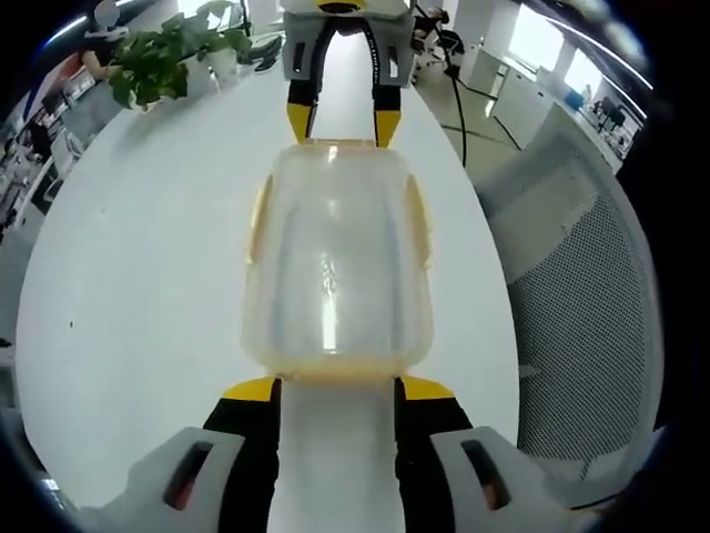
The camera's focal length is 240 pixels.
| the surface at (324, 120) farther than the surface at (362, 458) by | 17.5 cm |
| the surface at (179, 295) farther than the surface at (217, 381) by | 2.9 cm |
| the surface at (521, 122) farther than the surface at (373, 453) by | 144.8 cm |
| estimated depth of the surface at (526, 307) | 21.8 cm |
| the surface at (373, 453) to the surface at (217, 381) dist | 14.4 cm |
